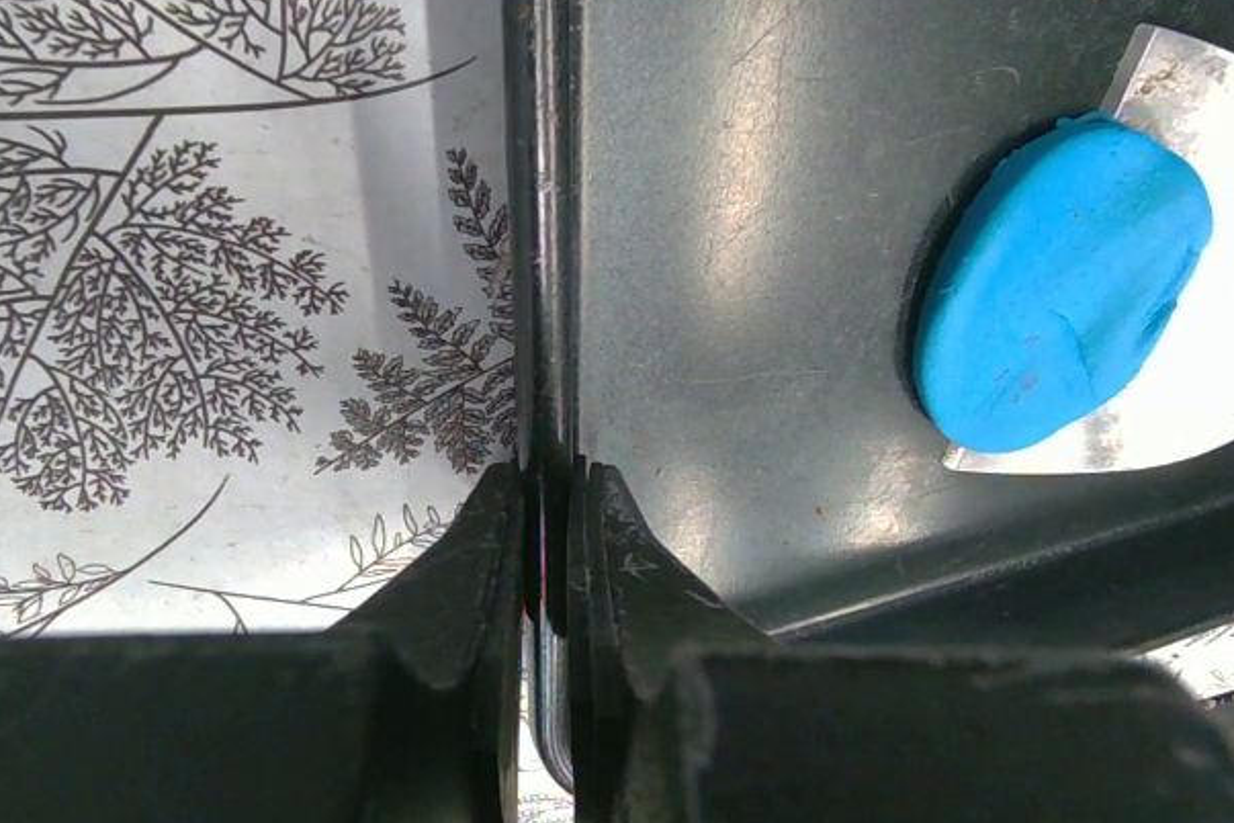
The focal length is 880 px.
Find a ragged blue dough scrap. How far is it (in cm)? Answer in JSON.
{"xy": [1081, 232], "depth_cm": 15.8}
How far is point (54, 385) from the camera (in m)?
0.119
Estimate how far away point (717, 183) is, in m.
0.138
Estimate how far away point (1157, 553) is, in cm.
22.9
